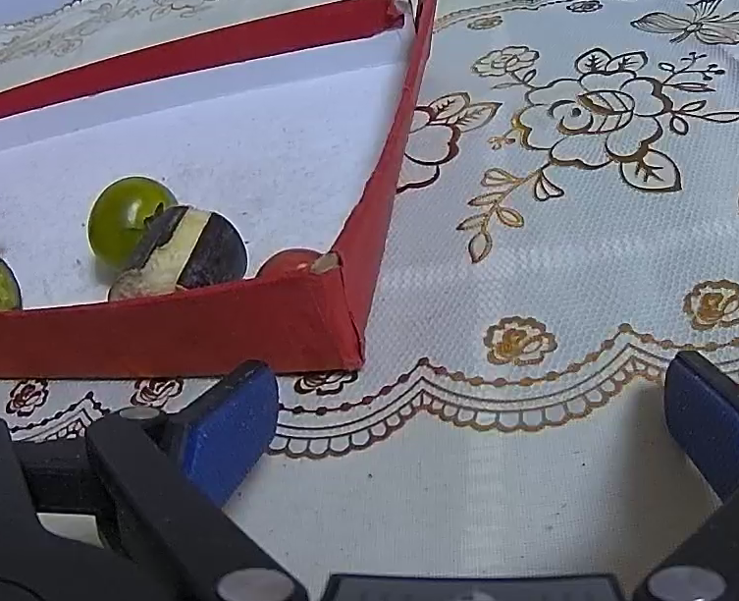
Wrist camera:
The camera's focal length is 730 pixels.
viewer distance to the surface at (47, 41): 57.3 cm.
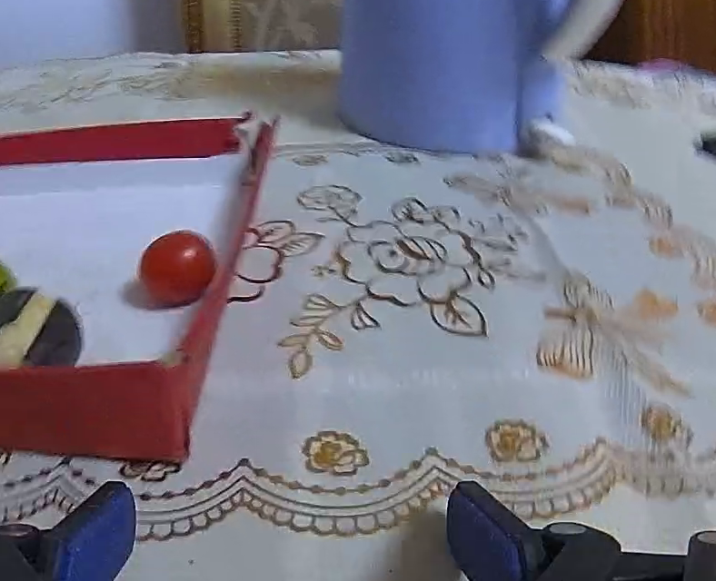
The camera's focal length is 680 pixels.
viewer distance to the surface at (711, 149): 42.1 cm.
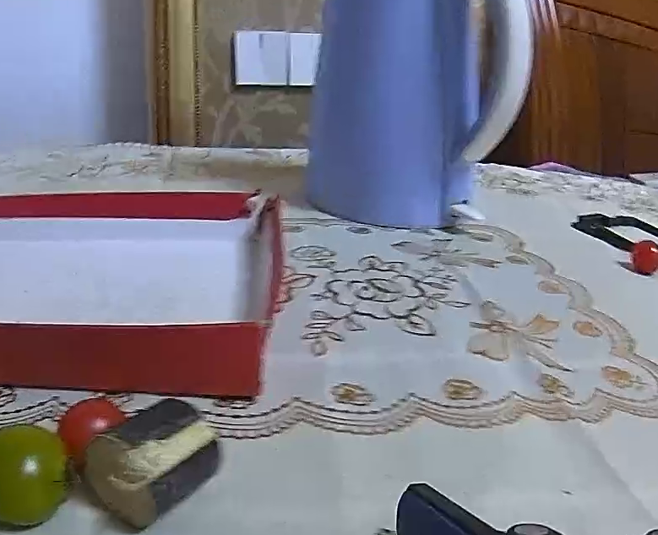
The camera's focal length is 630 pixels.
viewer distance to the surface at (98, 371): 24.8 cm.
